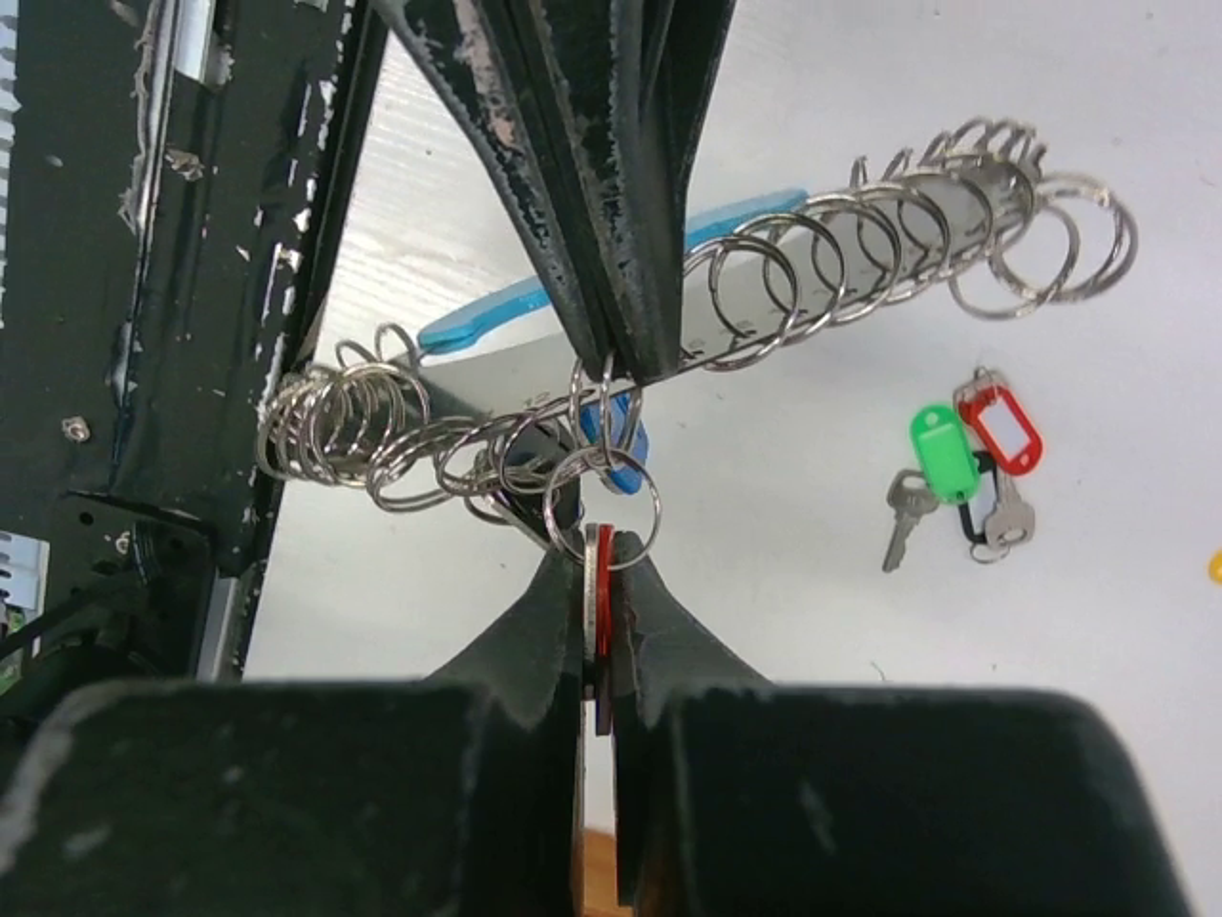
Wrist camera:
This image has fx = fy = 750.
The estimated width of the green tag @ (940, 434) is 2.4 cm.
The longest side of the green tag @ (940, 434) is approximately 4.8 cm.
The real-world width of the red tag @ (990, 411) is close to 2.3 cm.
